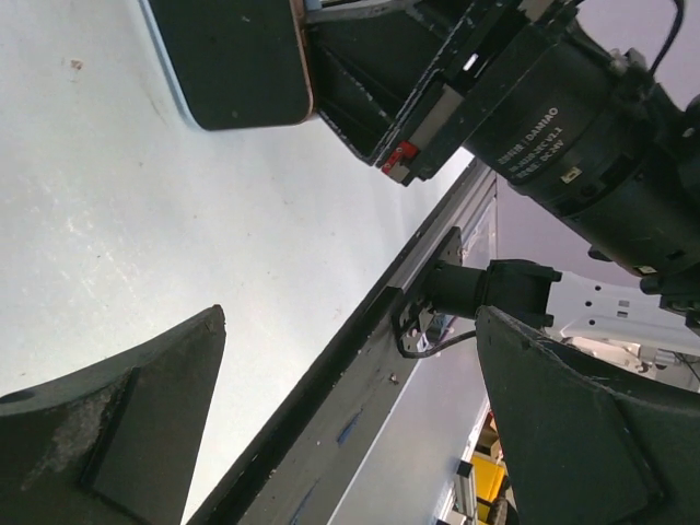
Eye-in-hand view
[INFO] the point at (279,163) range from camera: 11.3 inches
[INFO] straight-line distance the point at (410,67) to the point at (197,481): 10.4 inches
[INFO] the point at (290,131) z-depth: 11.6 inches
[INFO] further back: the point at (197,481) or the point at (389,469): the point at (389,469)
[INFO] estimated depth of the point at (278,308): 12.1 inches
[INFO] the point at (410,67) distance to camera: 6.4 inches
